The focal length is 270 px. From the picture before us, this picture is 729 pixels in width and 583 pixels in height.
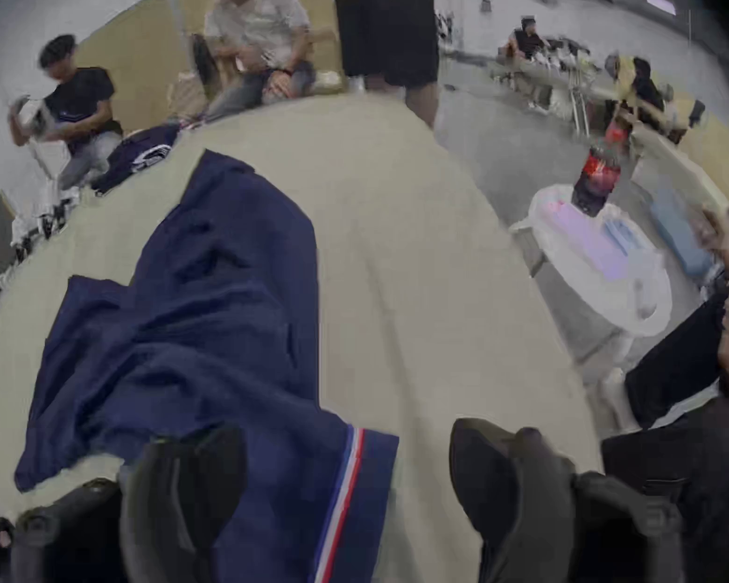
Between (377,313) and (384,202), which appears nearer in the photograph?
(377,313)

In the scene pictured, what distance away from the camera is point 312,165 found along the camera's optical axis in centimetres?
38.7

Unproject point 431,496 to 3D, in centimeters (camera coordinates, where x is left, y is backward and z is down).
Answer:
(-4.9, -14.4, 14.0)

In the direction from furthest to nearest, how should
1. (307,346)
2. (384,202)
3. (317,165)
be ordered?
(317,165) → (384,202) → (307,346)

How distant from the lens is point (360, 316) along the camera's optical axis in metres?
0.229

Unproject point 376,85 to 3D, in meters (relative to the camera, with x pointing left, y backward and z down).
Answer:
(-0.072, -0.955, -0.912)

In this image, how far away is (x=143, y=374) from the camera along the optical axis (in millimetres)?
169

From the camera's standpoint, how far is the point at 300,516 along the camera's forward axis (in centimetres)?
12.8

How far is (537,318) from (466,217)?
0.478ft

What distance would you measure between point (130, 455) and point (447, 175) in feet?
1.604

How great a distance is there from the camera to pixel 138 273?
246 millimetres

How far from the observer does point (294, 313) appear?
22.4 cm

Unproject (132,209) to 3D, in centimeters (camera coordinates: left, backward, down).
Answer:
(45.6, -37.7, -17.4)

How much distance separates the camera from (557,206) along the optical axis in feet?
1.094

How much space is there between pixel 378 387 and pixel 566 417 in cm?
16.6

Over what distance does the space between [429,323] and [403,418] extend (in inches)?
3.26

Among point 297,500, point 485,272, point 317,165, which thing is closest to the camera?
point 297,500

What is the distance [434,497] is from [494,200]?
121.7 cm

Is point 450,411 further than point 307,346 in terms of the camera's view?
No

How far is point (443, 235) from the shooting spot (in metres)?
0.283

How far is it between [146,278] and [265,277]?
158 mm

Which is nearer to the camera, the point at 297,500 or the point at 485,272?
the point at 297,500

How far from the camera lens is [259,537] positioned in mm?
124
